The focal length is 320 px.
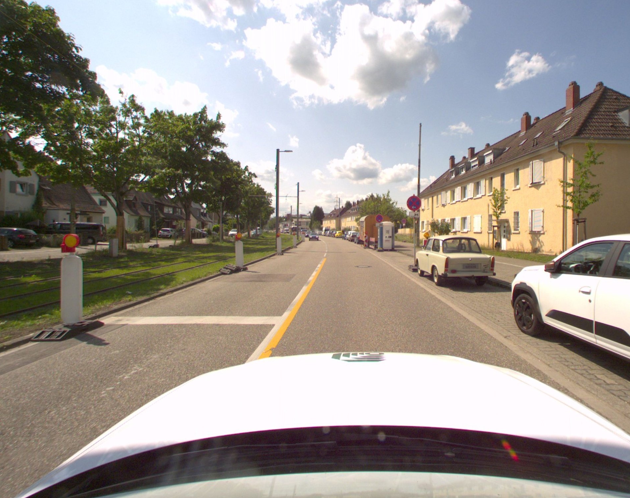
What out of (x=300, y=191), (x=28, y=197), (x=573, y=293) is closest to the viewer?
(x=573, y=293)

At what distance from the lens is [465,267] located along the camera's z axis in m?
8.10

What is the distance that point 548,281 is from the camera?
3913 millimetres

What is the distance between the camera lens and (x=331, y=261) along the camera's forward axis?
56.1 feet

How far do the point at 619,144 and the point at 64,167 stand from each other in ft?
103

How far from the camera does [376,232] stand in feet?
94.5

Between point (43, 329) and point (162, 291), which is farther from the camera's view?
point (162, 291)

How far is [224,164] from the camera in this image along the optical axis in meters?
32.1

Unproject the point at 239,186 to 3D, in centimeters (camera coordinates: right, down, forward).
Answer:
(-1062, -888, 4758)

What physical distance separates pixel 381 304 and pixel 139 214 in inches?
2035

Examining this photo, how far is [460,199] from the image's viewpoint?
1149 inches

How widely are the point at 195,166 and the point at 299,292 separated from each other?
27639 millimetres

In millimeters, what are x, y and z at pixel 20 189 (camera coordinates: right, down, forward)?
(-26253, -5374, 32263)

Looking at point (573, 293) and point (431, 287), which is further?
point (431, 287)

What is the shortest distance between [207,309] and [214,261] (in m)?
11.0

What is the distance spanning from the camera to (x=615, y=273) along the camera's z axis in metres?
3.12

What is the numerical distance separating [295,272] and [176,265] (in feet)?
21.5

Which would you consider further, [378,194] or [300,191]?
[378,194]

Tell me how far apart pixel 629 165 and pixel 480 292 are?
1524cm

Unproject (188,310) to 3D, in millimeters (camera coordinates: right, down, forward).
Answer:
(-2508, 1213, 6960)

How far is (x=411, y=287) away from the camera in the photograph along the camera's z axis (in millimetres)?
8531

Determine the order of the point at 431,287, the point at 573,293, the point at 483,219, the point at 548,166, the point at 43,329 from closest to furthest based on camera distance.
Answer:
the point at 573,293, the point at 43,329, the point at 431,287, the point at 548,166, the point at 483,219

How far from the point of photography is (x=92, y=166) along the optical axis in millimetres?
22785
